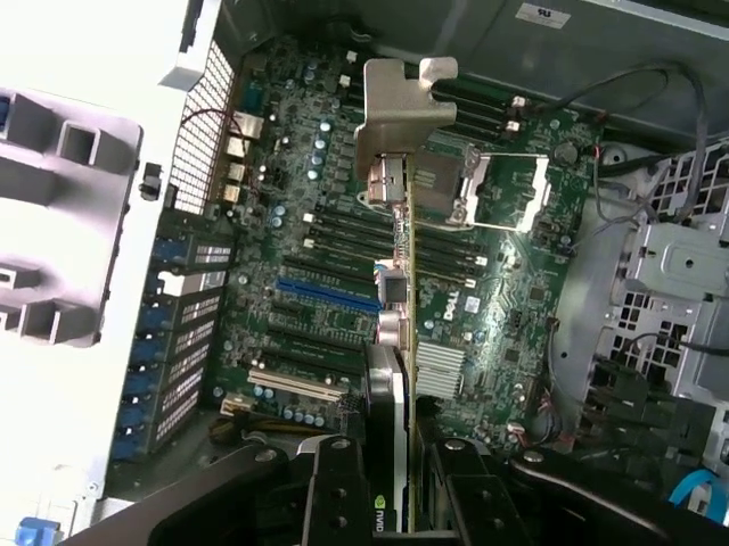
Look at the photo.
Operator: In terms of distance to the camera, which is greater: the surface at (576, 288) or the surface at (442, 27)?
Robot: The surface at (576, 288), by depth.
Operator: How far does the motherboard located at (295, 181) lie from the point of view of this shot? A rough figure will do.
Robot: About 383 millimetres from the camera.
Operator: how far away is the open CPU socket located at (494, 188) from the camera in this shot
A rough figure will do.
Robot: The camera is 390 millimetres from the open CPU socket located at (494, 188).
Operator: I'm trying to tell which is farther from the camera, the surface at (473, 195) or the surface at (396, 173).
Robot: That's the surface at (473, 195).
